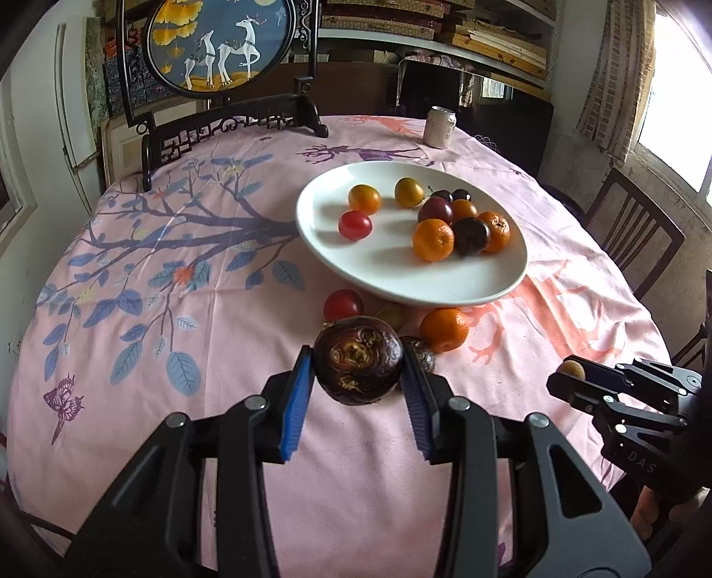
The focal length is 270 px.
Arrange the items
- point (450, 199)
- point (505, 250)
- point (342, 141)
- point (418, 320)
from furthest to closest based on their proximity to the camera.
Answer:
point (342, 141) → point (450, 199) → point (505, 250) → point (418, 320)

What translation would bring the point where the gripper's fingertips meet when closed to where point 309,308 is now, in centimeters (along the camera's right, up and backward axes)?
(-3.9, 1.3, -9.4)

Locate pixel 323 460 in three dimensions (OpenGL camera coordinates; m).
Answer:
(-0.020, -0.112, -0.144)

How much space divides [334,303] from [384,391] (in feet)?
0.341

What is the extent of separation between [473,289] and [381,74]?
1.188 metres

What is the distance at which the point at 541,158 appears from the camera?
124.6 cm

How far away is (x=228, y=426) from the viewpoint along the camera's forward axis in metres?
0.062

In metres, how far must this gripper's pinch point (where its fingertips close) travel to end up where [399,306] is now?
0.087

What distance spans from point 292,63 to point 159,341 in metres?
1.239

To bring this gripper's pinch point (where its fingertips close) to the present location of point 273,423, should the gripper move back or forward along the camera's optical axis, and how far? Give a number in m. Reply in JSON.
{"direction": "back", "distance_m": 0.062}

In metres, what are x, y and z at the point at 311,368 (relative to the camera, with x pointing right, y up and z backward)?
(-0.019, -0.036, -0.110)

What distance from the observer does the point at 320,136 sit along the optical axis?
0.525 metres

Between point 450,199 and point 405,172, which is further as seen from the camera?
point 405,172

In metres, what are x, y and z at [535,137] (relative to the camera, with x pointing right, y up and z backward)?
(1.036, 0.836, -1.160)

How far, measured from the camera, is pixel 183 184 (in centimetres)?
36.3

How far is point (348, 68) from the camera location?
935 mm

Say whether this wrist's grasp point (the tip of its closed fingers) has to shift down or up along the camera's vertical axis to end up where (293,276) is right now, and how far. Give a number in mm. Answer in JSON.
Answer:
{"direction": "up", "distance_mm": 40}

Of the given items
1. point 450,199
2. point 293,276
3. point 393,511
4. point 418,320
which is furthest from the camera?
point 450,199

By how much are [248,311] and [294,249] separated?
0.084 meters

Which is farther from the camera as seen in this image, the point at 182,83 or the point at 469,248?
the point at 182,83

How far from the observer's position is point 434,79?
3.149 ft

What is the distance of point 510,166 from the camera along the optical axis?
19.40 inches

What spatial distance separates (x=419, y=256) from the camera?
10.59 inches

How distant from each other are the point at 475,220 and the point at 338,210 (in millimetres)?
151

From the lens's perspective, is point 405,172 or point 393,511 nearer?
point 393,511

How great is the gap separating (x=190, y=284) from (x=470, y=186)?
0.361 metres

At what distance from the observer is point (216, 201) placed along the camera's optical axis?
0.328m
